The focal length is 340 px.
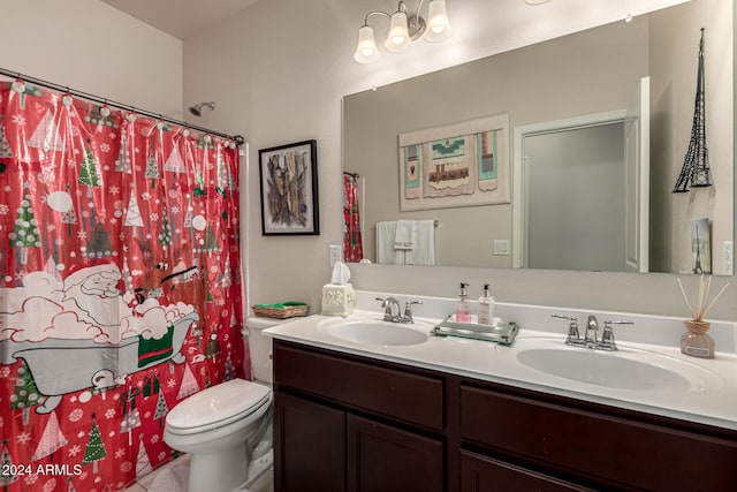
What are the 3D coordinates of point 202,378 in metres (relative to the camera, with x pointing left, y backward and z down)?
(0.98, -2.00, 0.78)

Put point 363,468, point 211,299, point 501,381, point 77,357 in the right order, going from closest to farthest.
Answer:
point 501,381
point 363,468
point 77,357
point 211,299

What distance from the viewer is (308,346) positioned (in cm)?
136

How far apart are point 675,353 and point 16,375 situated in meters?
2.44

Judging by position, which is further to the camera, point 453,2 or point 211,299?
point 211,299

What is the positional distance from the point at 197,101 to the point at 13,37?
934 millimetres

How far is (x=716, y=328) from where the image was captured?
1113 mm

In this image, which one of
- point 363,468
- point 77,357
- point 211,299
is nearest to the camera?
point 363,468

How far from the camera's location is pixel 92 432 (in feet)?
5.07

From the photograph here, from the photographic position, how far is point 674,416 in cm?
79

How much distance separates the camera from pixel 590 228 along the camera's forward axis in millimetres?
1304

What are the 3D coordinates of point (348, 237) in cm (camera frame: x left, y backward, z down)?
(11, -185, -4)

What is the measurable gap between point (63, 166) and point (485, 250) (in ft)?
6.12

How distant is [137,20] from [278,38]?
1.06 m

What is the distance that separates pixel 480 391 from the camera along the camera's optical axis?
1.01 metres

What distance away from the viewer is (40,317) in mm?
1395

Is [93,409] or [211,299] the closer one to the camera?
[93,409]

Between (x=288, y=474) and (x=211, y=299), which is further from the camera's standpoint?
(x=211, y=299)

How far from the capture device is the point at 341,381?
126 cm

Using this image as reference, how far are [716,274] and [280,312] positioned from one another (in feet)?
5.99

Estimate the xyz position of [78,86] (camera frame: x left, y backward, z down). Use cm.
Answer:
(172, -201, -95)

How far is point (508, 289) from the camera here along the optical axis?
4.84ft

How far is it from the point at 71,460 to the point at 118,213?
111 centimetres
